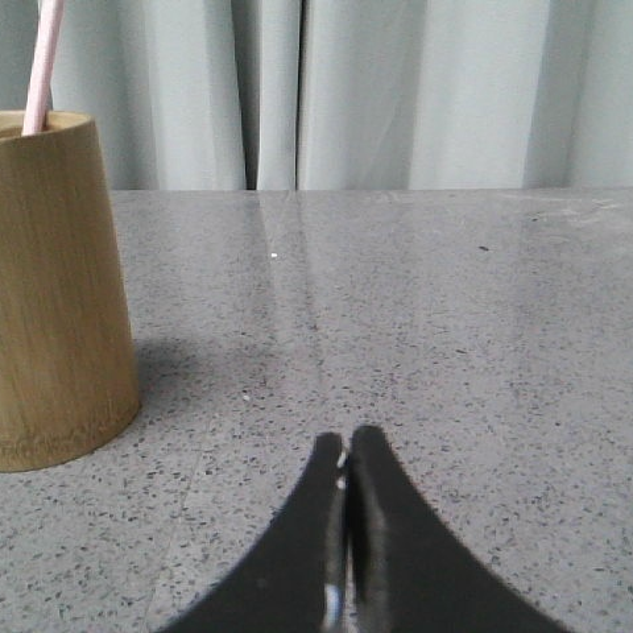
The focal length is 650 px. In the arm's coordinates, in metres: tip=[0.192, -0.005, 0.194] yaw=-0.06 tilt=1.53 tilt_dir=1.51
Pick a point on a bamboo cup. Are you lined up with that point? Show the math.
Bamboo cup: at (27, 282)
Going straight down, the gripper lands: below the image
Gap right in the image: about -0.115 m
Gap up in the image: about 0.118 m
Image right, in the arm's axes = (cos(yaw), sin(yaw)) = (cos(-0.06), sin(-0.06)) = (0.998, -0.060)
Image up, in the arm's axes = (-sin(yaw), cos(yaw)) = (0.060, 0.998)
Move = gap right * image right + gap up * image up = -0.115 * (0.998, -0.060) + 0.118 * (0.060, 0.998) = (-0.108, 0.125) m
Goal = tip + move = (0.192, -0.005) + (-0.108, 0.125) = (0.084, 0.120) m
Length of the move = sqrt((-0.108)^2 + 0.125^2) = 0.165 m
Lined up (within 0.02 m)? 0.165 >= 0.02, so no
